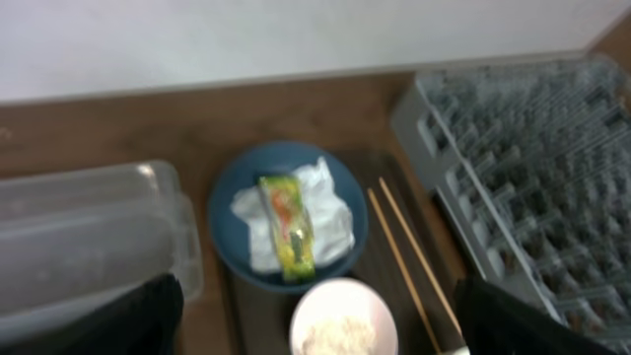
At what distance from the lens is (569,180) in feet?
1.888

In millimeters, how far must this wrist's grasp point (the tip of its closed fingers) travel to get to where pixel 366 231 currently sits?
325

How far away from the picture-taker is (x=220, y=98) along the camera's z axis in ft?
1.751

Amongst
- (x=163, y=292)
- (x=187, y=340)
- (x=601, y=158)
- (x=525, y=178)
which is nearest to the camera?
(x=163, y=292)

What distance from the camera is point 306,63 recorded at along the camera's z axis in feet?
1.845

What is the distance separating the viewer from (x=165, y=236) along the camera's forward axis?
0.403 m

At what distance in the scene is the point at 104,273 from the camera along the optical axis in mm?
372

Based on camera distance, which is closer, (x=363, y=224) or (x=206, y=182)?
(x=363, y=224)

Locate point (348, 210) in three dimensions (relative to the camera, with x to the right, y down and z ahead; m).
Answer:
(0.041, 0.044, 0.438)

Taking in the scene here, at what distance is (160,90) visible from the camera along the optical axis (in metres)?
0.511

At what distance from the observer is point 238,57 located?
1.657ft

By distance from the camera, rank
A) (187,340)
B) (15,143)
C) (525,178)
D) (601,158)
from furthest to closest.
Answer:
1. (601,158)
2. (525,178)
3. (15,143)
4. (187,340)

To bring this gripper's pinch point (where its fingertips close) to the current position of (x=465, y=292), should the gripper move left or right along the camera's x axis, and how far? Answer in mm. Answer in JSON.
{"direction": "right", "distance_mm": 45}

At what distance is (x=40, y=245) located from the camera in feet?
1.227

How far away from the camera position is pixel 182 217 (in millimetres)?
420

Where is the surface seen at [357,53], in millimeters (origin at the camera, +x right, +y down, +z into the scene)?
(71, -226, 581)

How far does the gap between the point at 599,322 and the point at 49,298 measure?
2.295 ft

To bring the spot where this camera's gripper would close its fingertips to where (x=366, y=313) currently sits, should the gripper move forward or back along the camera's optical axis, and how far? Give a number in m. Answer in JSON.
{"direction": "forward", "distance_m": 0.291}

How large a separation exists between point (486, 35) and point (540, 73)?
5.16 inches

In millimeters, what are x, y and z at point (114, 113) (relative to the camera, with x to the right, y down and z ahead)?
(-307, -97, 480)

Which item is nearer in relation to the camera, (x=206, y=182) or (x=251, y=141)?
(x=206, y=182)

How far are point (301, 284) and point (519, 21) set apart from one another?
680 mm

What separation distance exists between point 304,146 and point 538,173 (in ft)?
1.433

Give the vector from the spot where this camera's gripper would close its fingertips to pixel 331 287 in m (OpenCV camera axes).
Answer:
(0.017, 0.095, 0.281)

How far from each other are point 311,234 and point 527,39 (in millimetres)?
683

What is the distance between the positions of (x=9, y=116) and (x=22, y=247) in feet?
0.672

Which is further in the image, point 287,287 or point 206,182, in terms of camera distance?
point 206,182
